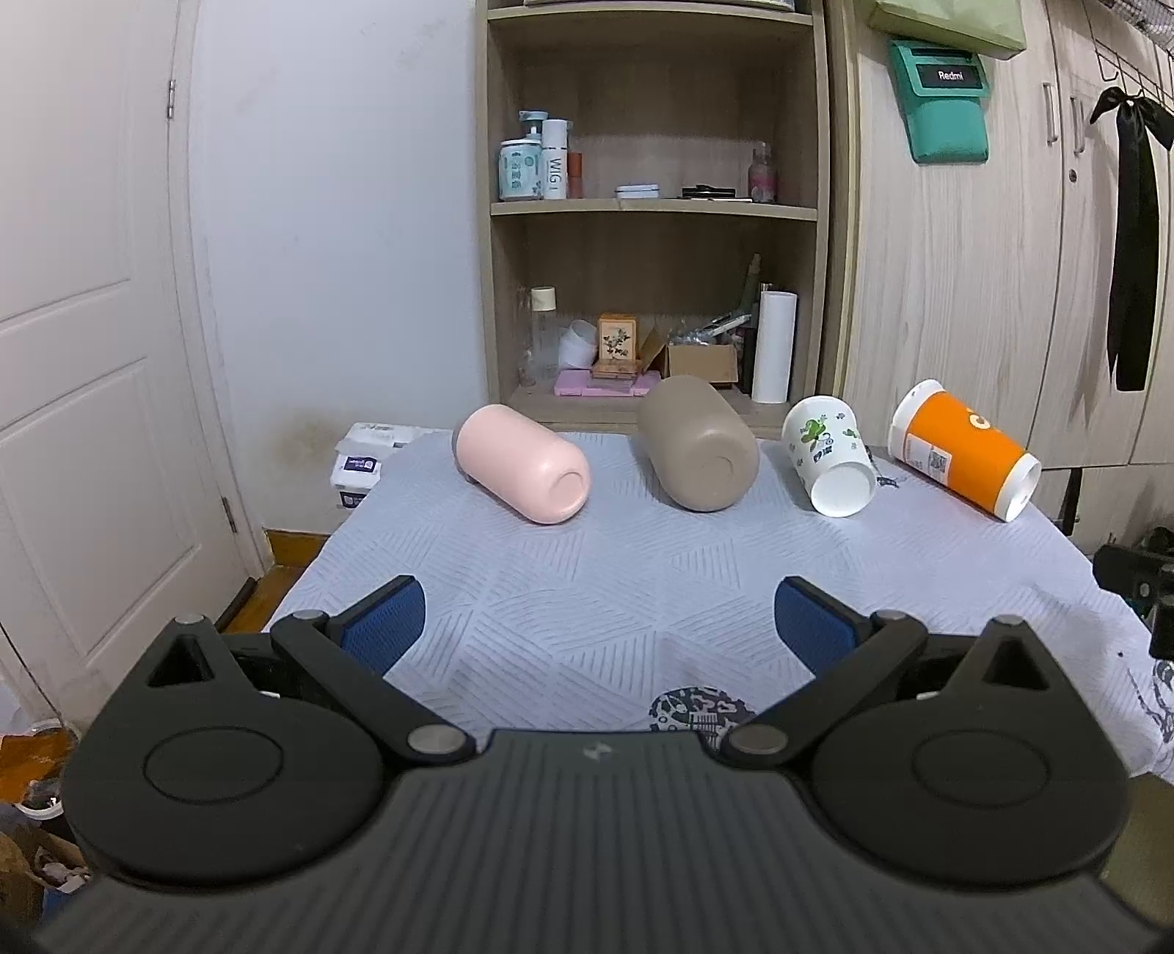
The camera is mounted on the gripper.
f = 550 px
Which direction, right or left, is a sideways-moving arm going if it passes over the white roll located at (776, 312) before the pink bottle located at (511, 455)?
left
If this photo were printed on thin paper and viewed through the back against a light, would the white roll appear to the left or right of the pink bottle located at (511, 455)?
left
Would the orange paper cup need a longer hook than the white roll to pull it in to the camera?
no
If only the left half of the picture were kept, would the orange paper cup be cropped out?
yes
